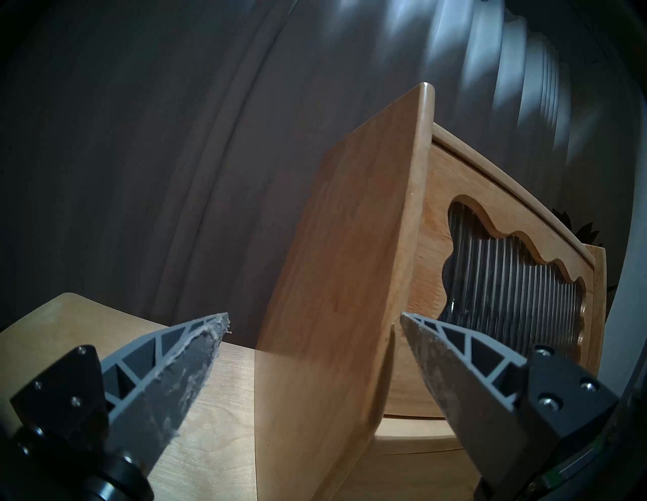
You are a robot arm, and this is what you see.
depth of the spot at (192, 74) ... 82cm
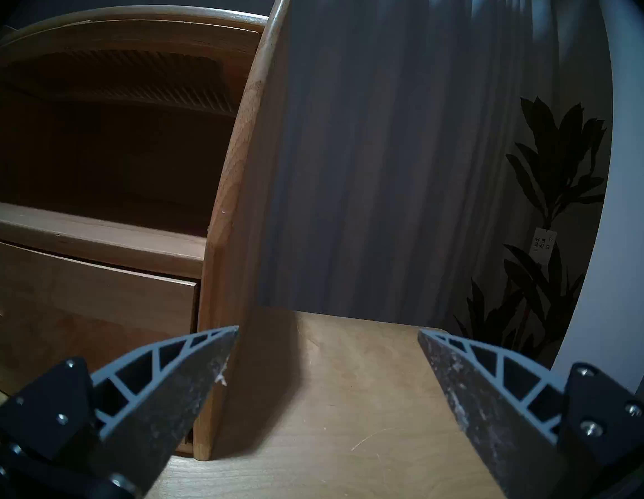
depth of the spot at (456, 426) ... 29cm
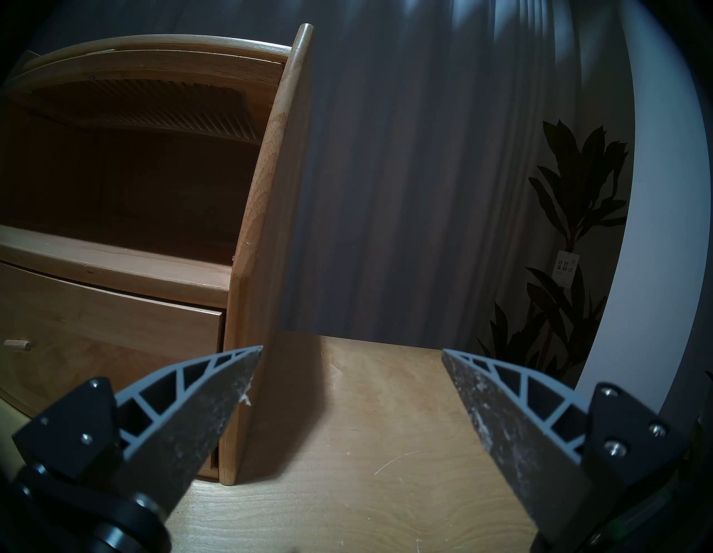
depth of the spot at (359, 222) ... 107cm
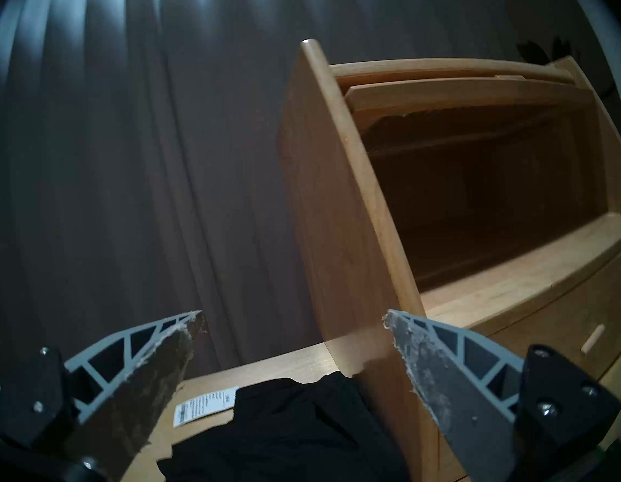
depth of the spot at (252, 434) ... 29cm
